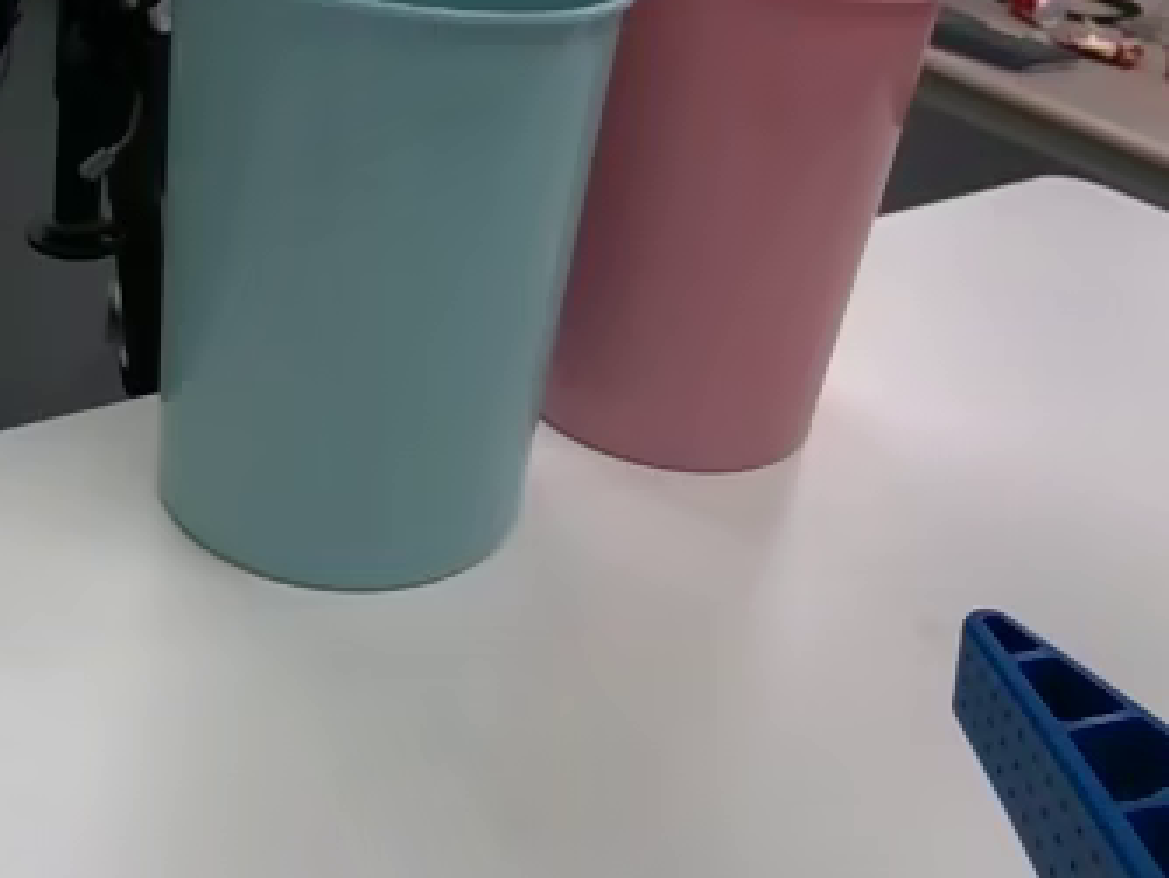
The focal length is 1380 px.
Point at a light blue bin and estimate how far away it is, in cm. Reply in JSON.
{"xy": [365, 239], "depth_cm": 43.9}
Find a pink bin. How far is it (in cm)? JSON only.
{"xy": [743, 173], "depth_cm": 54.9}
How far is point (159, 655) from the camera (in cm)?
46.3
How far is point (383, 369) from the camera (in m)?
0.462
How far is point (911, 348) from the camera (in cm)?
76.8
